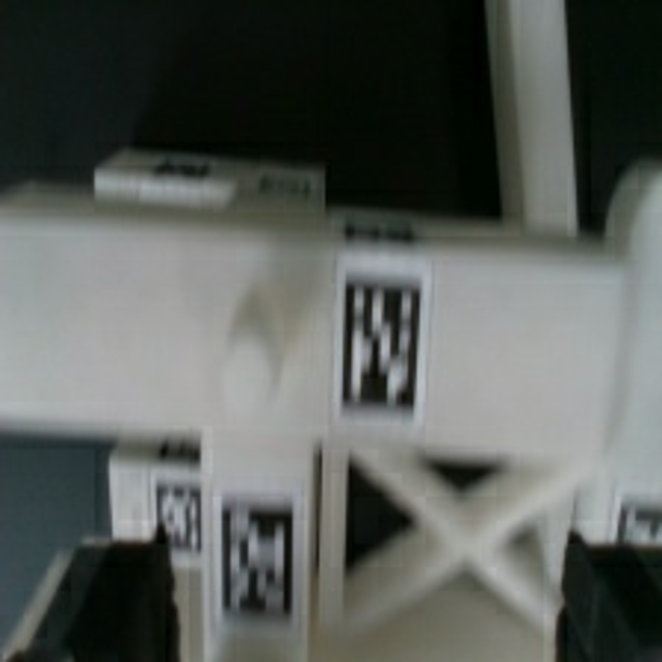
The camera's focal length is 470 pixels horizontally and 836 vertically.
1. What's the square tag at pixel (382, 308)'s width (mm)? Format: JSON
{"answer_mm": 24}
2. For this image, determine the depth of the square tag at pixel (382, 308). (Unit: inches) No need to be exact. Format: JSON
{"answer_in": 5}
